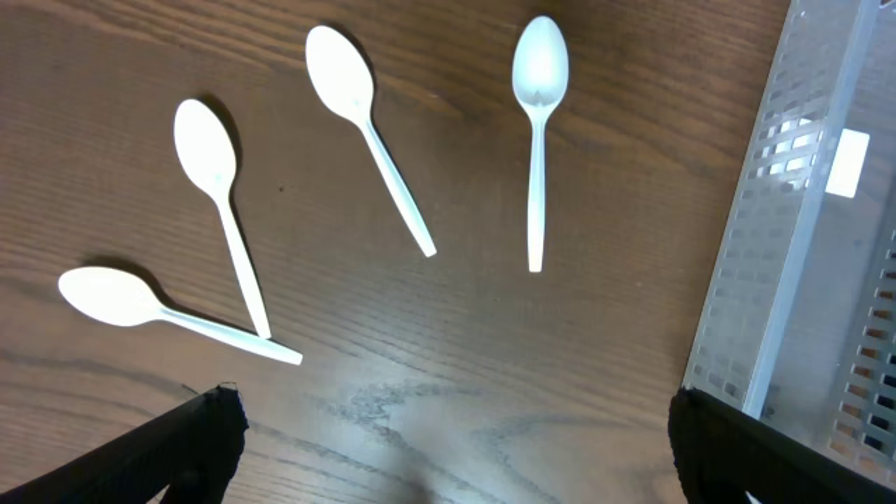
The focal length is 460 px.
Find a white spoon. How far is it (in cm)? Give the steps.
Position in the image: (203, 146)
Opposite edges: (187, 99), (267, 337)
Size in the image = √((267 − 187)² + (337 − 99)²) = 251 px
True size ≈ 17.0 cm
Distance = focal length × true size / size in the image = 460 × 17.0 / 251 = 31.2 cm
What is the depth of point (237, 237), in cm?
31.6
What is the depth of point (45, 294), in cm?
32.0
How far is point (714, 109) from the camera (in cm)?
31.2
